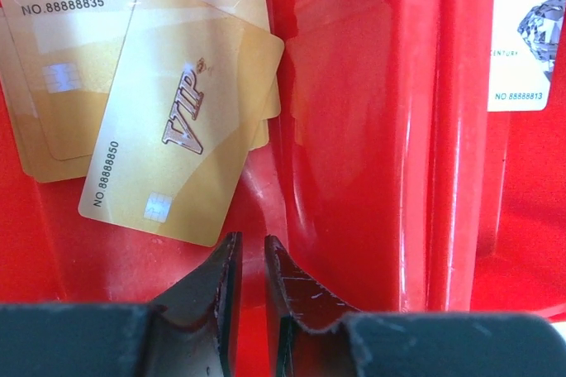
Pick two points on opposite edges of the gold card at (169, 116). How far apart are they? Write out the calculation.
True size ≈ 5.3 cm
Edges: (108, 99), (251, 139)
Size in the image = √((251 - 108)² + (139 - 99)²) = 148 px
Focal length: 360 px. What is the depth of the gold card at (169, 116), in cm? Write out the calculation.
Depth = focal length × true size / size in the image = 360 × 5.3 / 148 = 12.9 cm
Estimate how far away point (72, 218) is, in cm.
13.5
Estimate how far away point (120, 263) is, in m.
0.144
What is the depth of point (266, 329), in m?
0.152
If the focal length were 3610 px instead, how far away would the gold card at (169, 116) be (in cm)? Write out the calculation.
Depth = focal length × true size / size in the image = 3610 × 5.3 / 148 = 129.3 cm
